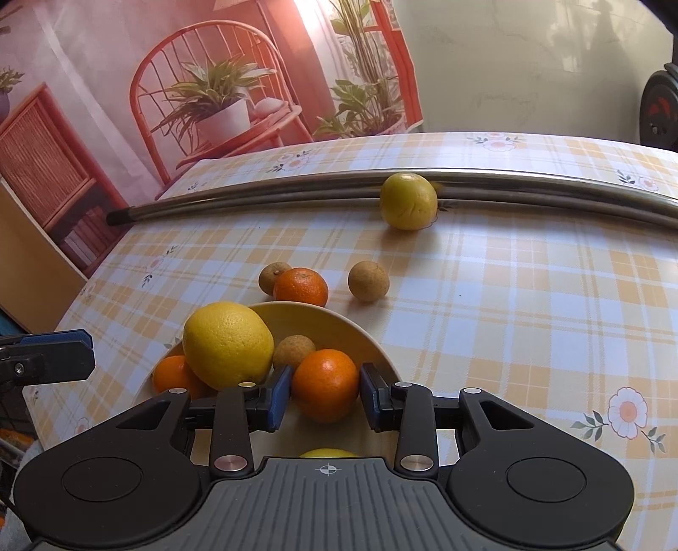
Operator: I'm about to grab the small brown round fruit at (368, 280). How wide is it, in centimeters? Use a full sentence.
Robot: To grasp the small brown round fruit at (368, 280), the gripper must open about 2.6 cm.
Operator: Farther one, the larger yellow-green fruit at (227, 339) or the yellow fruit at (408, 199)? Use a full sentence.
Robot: Of the larger yellow-green fruit at (227, 339) and the yellow fruit at (408, 199), the more distant from the viewpoint is the yellow fruit.
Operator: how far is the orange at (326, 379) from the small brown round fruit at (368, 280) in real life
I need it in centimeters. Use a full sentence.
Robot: The real-world distance between the small brown round fruit at (368, 280) and the orange at (326, 379) is approximately 8.9 cm.
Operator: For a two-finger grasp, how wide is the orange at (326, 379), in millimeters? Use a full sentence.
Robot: To grasp the orange at (326, 379), the gripper must open about 29 mm.
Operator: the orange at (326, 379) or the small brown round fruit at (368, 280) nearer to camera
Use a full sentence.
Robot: In the depth comparison of the orange at (326, 379) and the small brown round fruit at (368, 280), the closer one is the orange.
